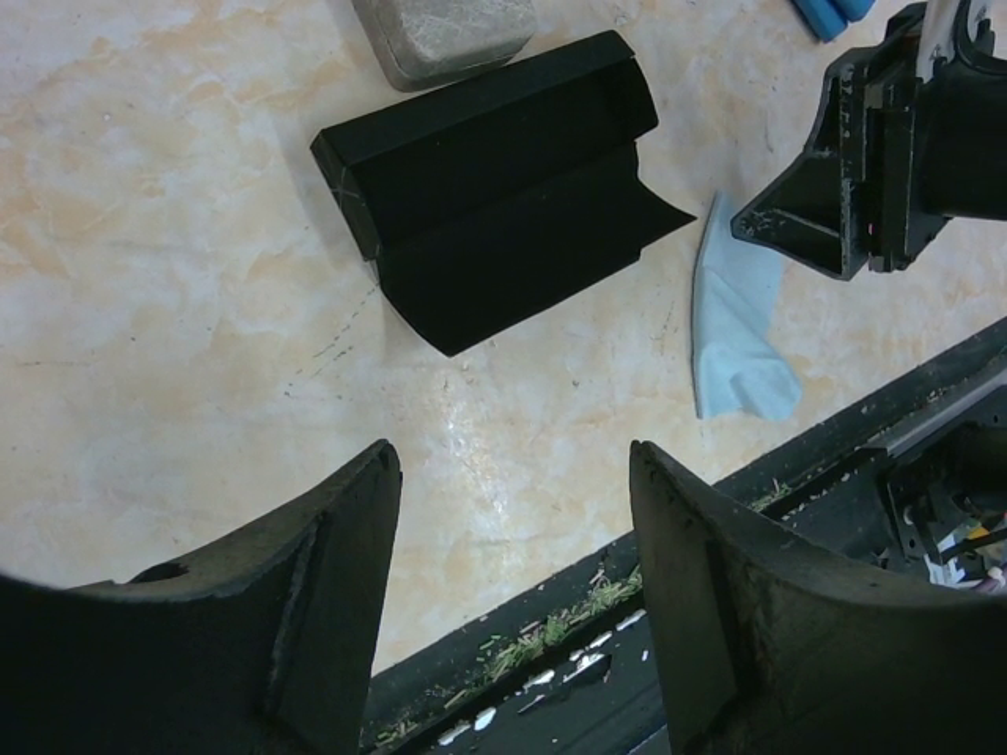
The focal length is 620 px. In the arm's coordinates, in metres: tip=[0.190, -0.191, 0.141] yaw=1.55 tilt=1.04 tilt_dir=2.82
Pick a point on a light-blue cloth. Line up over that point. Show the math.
Light-blue cloth: at (740, 373)
Going straight down, the gripper lands at: (382, 448)
Offset right in the image ≈ 0.214 m
Offset up in the image ≈ 0.042 m
Image right, in the arm's axes = (cos(yaw), sin(yaw)) = (cos(1.55), sin(1.55)) = (0.021, 1.000)
Image up, in the arm's axes = (-sin(yaw), cos(yaw)) = (-1.000, 0.021)
Move = offset right × image right + offset up × image up = 0.214 × (0.021, 1.000) + 0.042 × (-1.000, 0.021) = (-0.038, 0.215) m
New position = tip + move = (0.190, -0.191) + (-0.038, 0.215) = (0.152, 0.024) m
Length of the move = √((-0.038)² + 0.215²) = 0.218 m
Lined up already (within 0.02 m)? 0.218 ≥ 0.02, so no
